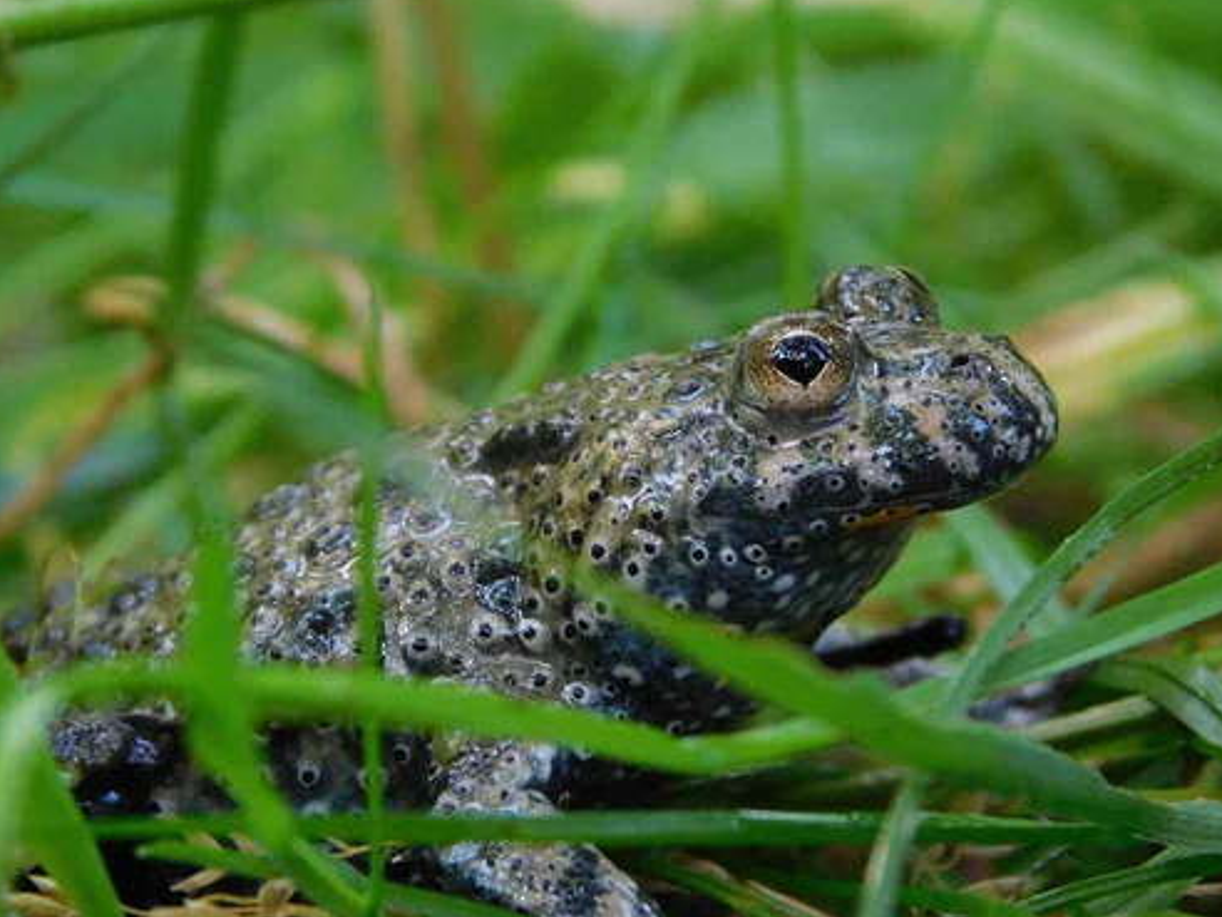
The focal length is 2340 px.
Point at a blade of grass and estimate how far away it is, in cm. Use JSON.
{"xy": [724, 751], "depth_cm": 8.5}
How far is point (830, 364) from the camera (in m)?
0.110
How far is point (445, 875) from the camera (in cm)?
10.7
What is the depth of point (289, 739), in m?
0.117
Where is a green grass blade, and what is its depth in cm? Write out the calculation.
Pixel: (637, 831)
Edge pixels: (93, 831), (1121, 838)
Size in pixels = √((1121 - 93)² + (838 - 831)²) = 1028 px
Actual size ≈ 4.2 cm
Distance from the camera = focal length · actual size / size in pixels = 2340 · 4.2 / 1028 = 9.6 cm
